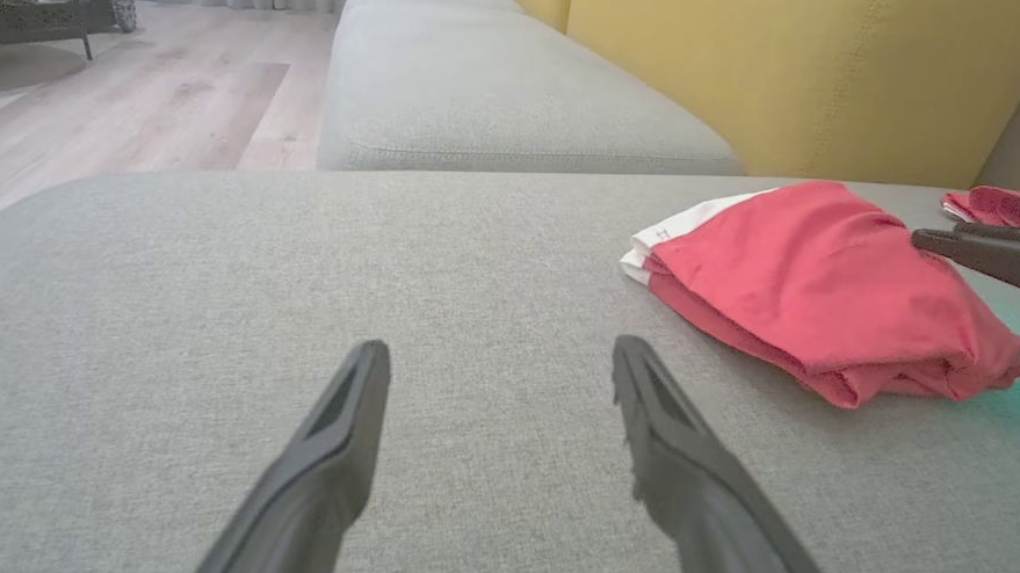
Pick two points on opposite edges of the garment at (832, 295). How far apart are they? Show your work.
True size ~ 17.5 cm
Opposite edges: (693, 208), (983, 389)
Apparent size = sqrt((983 - 693)**2 + (389 - 208)**2) = 342 px
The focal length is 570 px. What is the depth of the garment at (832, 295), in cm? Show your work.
Distance from the camera = focal length * true size / apparent size = 570 * 17.5 / 342 = 29.2 cm
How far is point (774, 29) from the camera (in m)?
0.772
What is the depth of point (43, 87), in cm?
178.3
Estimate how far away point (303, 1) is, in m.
3.484
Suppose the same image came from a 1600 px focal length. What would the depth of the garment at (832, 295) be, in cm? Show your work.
Distance from the camera = focal length * true size / apparent size = 1600 * 17.5 / 342 = 81.9 cm
